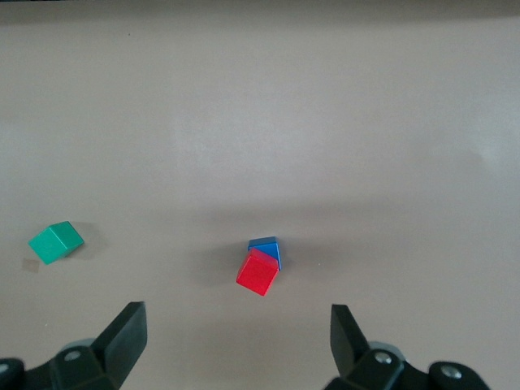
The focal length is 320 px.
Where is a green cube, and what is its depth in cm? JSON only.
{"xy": [60, 239], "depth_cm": 51.9}
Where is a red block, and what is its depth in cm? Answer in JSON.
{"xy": [258, 270], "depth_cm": 47.5}
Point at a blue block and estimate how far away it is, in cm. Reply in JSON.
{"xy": [268, 244], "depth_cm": 52.2}
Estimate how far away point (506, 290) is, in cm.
57.5
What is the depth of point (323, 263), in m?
0.571
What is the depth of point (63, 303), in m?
0.578
